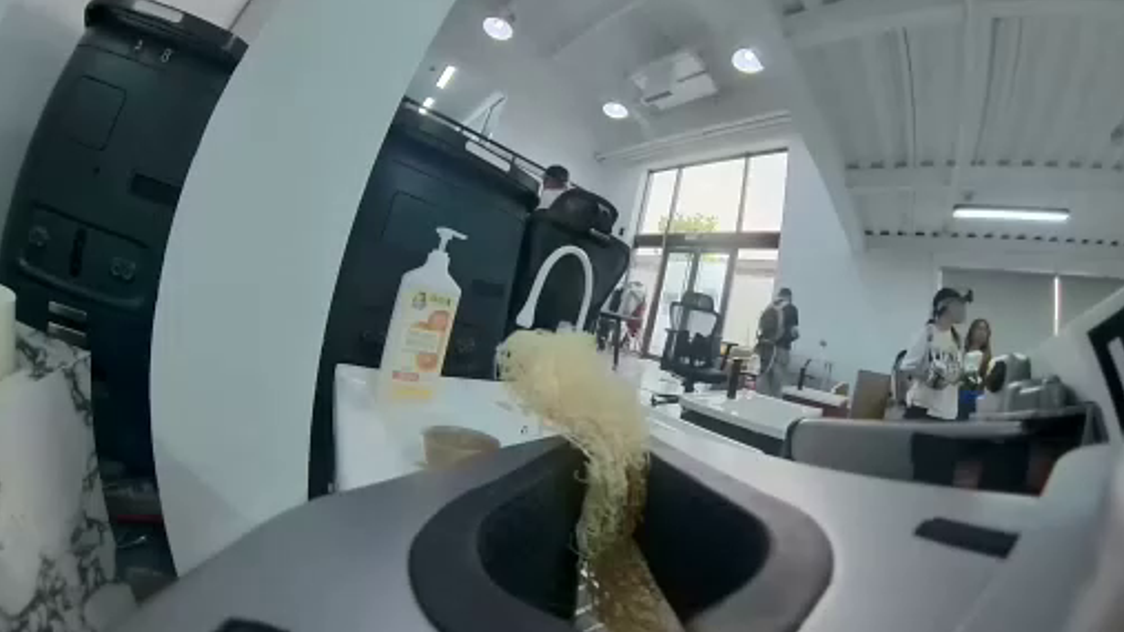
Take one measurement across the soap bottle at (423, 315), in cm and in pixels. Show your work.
True span ≈ 9.6 cm
Endpoints: (395, 308), (454, 323)
Apparent span = √((454 − 395)² + (323 − 308)²) = 61 px
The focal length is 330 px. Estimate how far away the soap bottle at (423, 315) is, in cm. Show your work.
Distance = focal length × true span / apparent span = 330 × 9.6 / 61 = 51.9 cm
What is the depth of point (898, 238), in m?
4.012
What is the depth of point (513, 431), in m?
0.609
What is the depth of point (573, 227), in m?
1.185
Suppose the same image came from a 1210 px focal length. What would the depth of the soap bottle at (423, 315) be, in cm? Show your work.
Distance = focal length × true span / apparent span = 1210 × 9.6 / 61 = 190.4 cm
